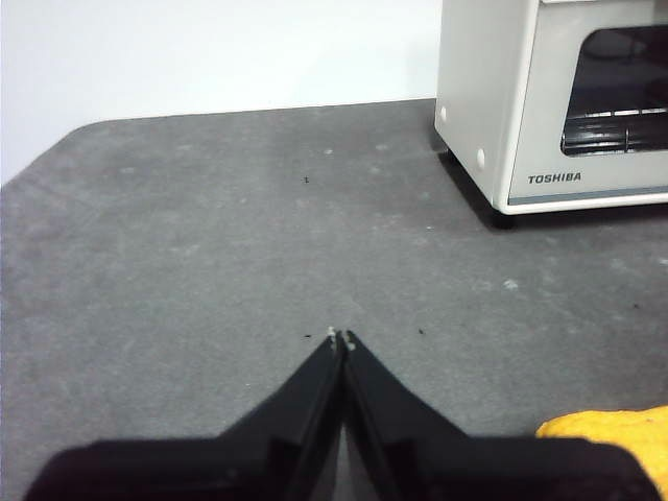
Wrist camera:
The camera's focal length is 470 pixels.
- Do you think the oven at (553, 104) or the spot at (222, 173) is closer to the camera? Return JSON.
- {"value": "oven at (553, 104)"}
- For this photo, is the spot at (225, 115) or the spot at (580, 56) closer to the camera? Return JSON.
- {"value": "spot at (580, 56)"}
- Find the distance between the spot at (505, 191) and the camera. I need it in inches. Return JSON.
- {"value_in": 14.4}
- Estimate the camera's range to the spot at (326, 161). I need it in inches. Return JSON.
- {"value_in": 21.7}
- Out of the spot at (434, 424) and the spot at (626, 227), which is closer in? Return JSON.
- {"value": "spot at (434, 424)"}
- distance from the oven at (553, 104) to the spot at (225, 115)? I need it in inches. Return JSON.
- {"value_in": 20.2}
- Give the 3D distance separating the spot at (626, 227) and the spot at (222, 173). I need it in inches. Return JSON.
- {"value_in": 15.8}
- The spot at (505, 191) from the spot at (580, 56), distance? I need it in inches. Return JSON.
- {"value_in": 4.0}
